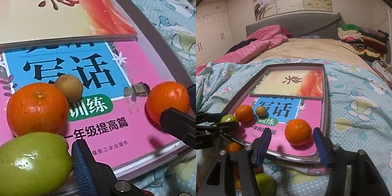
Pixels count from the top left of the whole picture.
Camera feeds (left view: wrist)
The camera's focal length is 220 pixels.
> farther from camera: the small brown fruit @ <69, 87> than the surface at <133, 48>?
No
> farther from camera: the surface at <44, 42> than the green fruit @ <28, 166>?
Yes
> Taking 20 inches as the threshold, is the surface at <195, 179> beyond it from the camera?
No
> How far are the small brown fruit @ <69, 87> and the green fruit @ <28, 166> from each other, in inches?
3.0 inches
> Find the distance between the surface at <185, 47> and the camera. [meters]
0.305 meters
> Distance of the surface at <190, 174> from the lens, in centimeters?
20.2 centimeters
